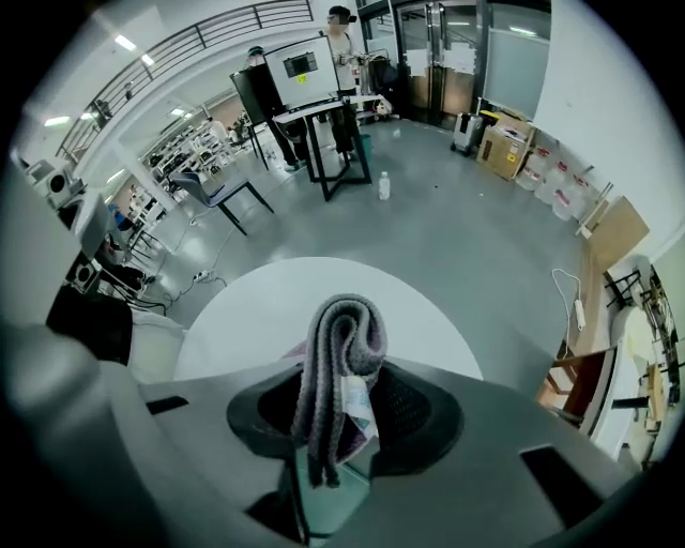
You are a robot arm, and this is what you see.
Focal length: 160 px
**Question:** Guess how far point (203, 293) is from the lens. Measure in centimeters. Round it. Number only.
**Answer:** 113

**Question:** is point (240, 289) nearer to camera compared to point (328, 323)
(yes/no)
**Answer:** no

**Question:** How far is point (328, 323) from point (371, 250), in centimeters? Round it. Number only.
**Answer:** 101

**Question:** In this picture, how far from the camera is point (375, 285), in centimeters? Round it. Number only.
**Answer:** 22

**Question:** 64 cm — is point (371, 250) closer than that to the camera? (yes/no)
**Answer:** no

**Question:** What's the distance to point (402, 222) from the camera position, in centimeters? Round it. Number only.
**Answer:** 114

